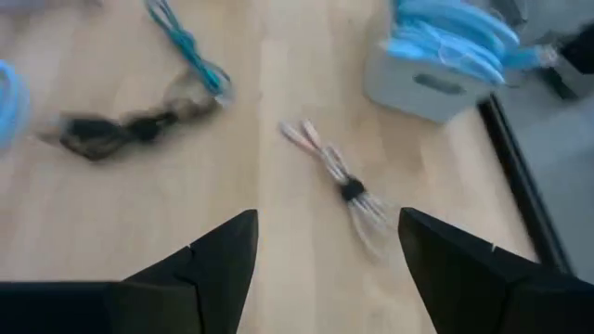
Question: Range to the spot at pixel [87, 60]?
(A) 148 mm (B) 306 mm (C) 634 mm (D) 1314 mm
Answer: B

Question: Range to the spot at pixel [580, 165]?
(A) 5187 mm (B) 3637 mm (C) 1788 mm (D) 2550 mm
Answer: C

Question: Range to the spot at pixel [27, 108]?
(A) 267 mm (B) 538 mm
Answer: A

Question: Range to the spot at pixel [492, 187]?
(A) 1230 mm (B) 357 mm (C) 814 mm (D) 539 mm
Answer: B

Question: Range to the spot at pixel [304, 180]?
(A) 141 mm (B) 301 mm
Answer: B

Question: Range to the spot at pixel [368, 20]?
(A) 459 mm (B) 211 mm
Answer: A

